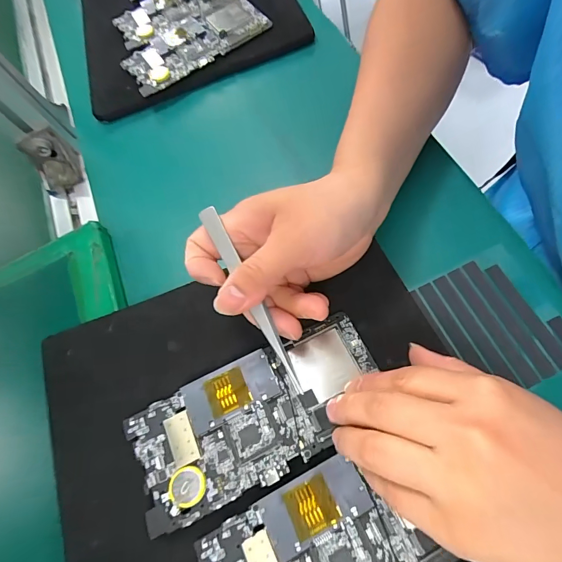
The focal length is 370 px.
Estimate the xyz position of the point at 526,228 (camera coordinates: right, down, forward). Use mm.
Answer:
(223, -47, 316)

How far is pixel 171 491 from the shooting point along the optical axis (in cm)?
22.0

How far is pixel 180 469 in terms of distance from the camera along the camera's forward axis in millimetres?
224

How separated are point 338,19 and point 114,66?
144.0cm

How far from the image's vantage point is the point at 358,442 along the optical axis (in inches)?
6.96

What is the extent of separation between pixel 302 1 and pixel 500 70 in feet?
0.783

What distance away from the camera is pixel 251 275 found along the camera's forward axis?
21.1 centimetres

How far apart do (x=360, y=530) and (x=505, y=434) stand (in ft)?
0.343

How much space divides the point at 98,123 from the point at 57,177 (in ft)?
0.272

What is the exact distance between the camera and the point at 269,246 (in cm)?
21.3

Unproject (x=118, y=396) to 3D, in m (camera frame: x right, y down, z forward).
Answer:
(-0.105, 0.076, 0.257)

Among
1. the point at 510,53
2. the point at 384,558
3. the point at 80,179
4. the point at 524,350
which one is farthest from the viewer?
the point at 80,179

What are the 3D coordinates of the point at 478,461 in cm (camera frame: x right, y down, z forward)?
(7.7, 7.1, 13.8)

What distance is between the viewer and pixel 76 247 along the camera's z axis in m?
0.332

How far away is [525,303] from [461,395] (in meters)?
0.125

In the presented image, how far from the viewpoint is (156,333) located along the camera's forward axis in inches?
11.01

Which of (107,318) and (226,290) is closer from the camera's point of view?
(226,290)

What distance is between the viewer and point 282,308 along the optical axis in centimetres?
23.1

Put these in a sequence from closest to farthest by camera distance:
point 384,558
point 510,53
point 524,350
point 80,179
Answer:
1. point 384,558
2. point 524,350
3. point 510,53
4. point 80,179

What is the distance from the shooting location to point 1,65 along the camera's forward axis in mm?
341

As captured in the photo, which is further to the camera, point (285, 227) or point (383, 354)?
point (383, 354)

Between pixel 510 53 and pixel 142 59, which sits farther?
pixel 142 59

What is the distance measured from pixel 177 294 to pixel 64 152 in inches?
8.28
